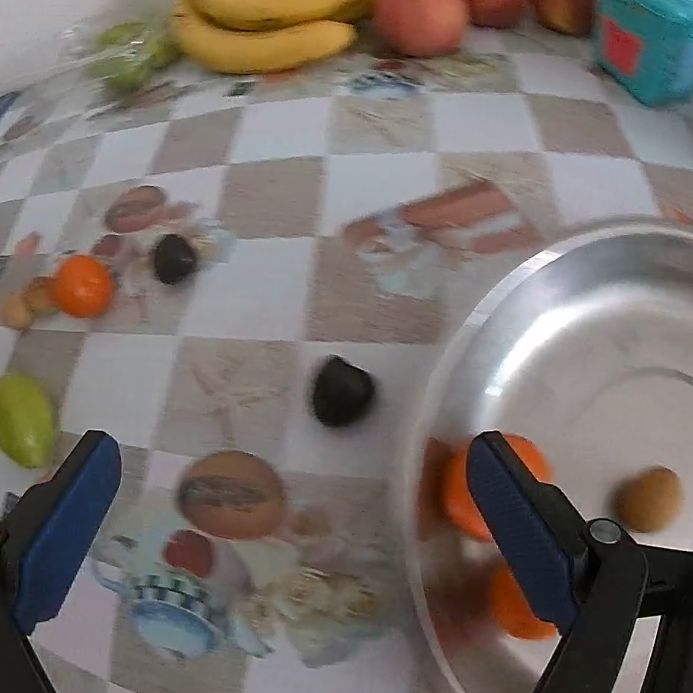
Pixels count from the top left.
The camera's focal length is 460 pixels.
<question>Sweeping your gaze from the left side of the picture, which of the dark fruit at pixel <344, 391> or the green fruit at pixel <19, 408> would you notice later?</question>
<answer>the dark fruit</answer>
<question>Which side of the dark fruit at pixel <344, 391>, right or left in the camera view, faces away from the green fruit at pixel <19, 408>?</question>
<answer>right</answer>
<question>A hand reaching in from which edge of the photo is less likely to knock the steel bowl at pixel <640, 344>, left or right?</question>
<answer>left</answer>
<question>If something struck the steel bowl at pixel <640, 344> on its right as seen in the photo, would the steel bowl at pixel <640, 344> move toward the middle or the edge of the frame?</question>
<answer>the middle</answer>
